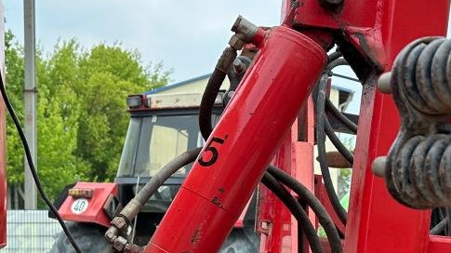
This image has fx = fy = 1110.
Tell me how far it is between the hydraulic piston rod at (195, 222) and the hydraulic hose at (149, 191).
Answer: 19 cm
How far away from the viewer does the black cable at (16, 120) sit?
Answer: 192 cm
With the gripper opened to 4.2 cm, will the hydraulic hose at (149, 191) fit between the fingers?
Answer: Yes
